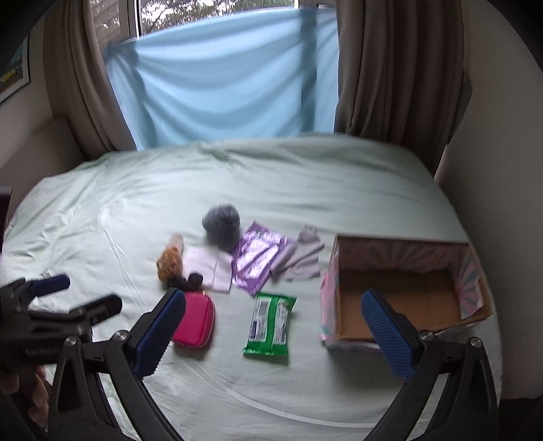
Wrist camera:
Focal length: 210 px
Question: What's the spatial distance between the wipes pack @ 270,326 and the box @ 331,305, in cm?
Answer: 10.8

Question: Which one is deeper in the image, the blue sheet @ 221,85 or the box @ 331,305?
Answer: blue sheet

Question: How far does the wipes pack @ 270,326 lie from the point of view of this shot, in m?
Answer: 0.324

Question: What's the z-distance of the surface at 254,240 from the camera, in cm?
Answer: 46.8

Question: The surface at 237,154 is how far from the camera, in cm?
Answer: 69.2

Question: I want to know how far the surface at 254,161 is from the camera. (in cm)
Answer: 67.3

